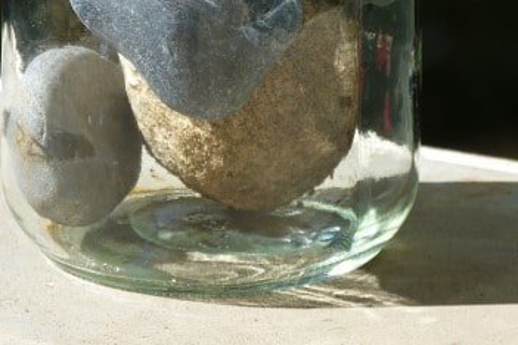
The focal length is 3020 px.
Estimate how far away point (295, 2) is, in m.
0.68
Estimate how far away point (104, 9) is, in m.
0.68
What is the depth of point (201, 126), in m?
0.69
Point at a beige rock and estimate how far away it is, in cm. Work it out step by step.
Pixel: (266, 123)
Edges: (168, 170), (354, 78)
Size in the image = sqrt((354 - 168)^2 + (170 - 78)^2) = 208 px
Physical size ≈ 4.8 cm
Depth = focal length * physical size / size in the image = 3020 * 4.8 / 208 = 69.7 cm
